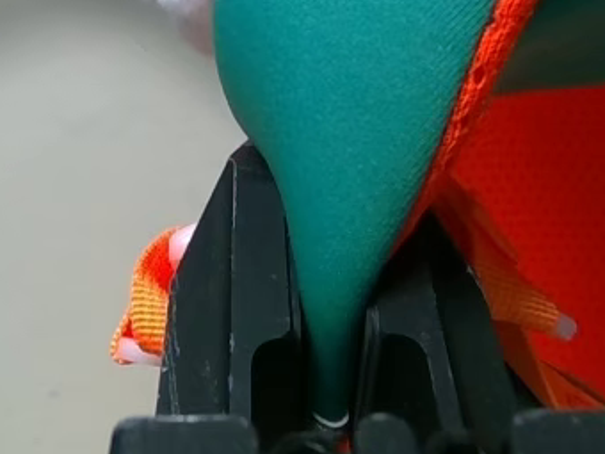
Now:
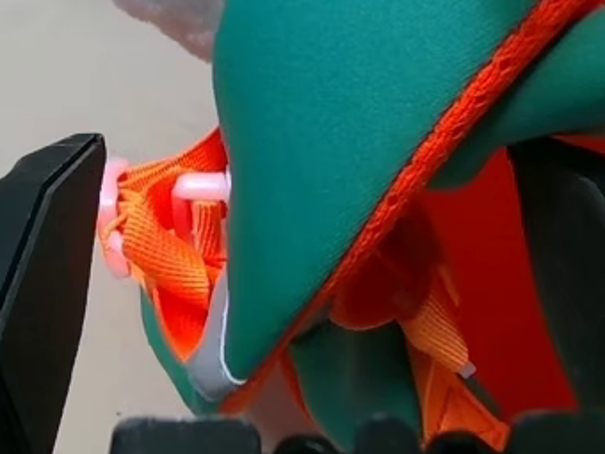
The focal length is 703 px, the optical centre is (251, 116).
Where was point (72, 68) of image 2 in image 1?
[123, 181]
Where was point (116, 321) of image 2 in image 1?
hidden
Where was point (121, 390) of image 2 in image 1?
out of view
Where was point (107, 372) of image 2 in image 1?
out of view
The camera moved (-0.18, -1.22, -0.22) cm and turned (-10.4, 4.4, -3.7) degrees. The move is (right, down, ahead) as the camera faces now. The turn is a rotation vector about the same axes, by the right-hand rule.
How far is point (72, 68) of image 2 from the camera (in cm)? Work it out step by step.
Match in image 1: (123, 181)
Lens distortion: small
With the camera's turn undone = (123, 181) rotated by (10.4, -4.4, 3.7) degrees = (66, 43)
Parallax in y = 43 - 68 = -25 px
Pixels from centre = 43 - 116 = -73 px
Depth = (focal length * move down - pixels from centre * move ahead) / parallax = (703 * (-1.22) - (-73) * (-0.22)) / (-25) = (-857.66 - 16.06) / (-25) = -873.72 / (-25) = 34.9 cm
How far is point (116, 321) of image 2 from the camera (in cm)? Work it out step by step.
Match in image 1: hidden, so can't triangulate
Estimated depth ~ 26.5 cm
